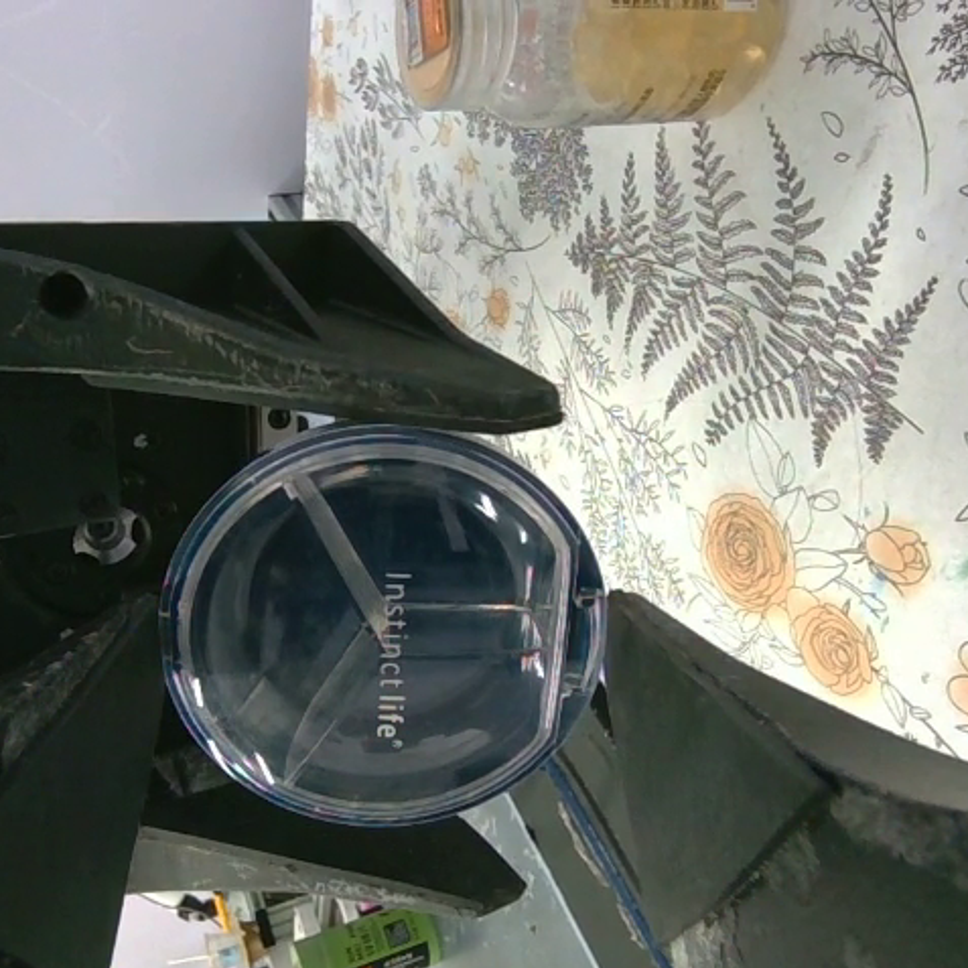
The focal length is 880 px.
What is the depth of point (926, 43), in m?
0.20
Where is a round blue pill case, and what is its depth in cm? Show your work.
Position in the image: (333, 670)
Edge pixels: (383, 425), (383, 826)
Size in pixels = 826 - 425 = 401 px
Real size ≈ 7.1 cm
Depth = focal length × real size / size in pixels = 880 × 7.1 / 401 = 15.6 cm
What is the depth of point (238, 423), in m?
0.20
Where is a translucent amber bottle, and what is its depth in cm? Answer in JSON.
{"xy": [587, 45], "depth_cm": 21.5}
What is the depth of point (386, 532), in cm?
14.4
